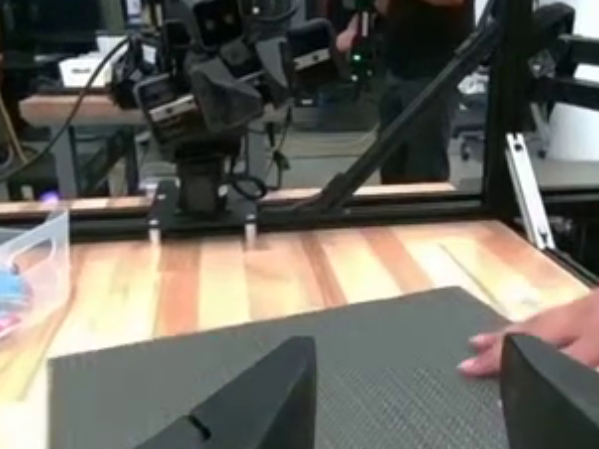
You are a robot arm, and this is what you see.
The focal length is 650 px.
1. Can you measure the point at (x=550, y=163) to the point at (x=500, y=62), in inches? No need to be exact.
About 123 inches, straight-line.
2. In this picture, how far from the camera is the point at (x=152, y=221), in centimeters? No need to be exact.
I'd say 74 centimeters.
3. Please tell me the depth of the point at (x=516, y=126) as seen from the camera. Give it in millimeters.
760 millimeters.
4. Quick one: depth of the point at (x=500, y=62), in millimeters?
The point at (x=500, y=62) sits about 738 millimeters away.
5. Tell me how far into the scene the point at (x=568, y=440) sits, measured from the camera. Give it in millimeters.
Looks like 76 millimeters.
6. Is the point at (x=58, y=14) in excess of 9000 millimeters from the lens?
No.
